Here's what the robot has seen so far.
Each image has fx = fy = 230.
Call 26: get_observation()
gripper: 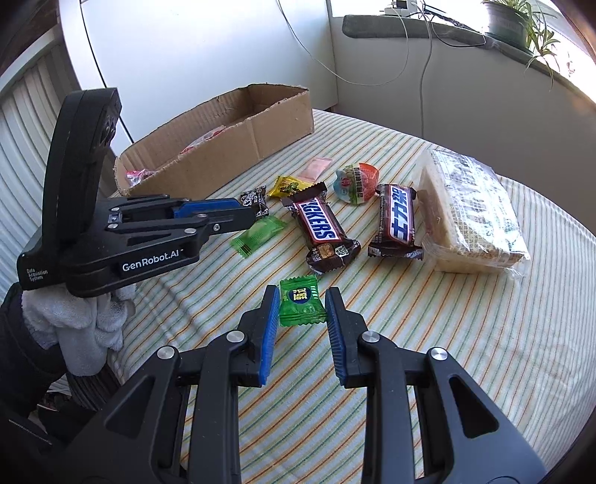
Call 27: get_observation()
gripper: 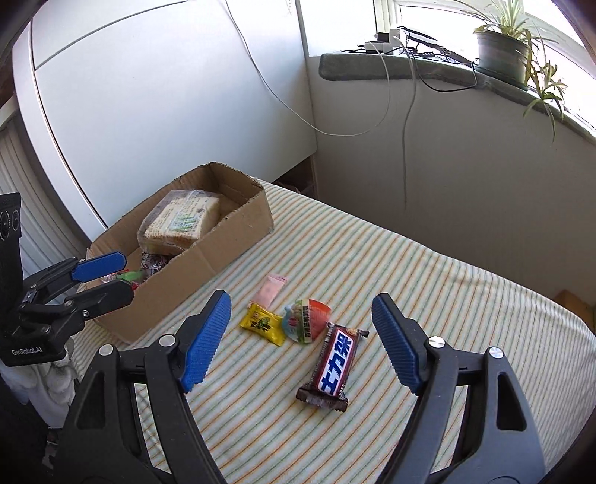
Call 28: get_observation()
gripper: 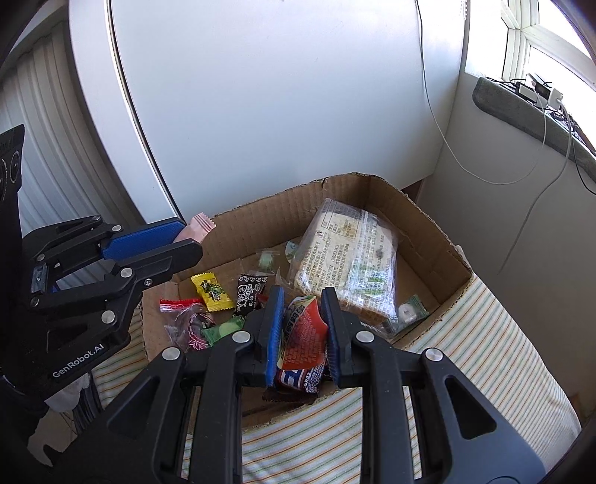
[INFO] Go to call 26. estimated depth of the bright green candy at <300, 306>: 12 centimeters
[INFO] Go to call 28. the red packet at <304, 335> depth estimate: 9 centimeters
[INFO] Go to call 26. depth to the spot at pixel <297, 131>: 28 centimeters
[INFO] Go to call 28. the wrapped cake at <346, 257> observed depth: 17 centimeters
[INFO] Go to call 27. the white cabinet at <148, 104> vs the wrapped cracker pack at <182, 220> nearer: the wrapped cracker pack
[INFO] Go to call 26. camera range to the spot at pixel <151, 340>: 14 centimeters
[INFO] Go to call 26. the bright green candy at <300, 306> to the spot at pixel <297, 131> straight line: 23 centimeters
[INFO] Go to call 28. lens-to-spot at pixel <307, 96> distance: 25 centimeters
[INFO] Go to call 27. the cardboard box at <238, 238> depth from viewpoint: 26 centimeters
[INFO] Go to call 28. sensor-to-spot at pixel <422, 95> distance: 34 centimeters
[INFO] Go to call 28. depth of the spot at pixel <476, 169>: 42 centimeters
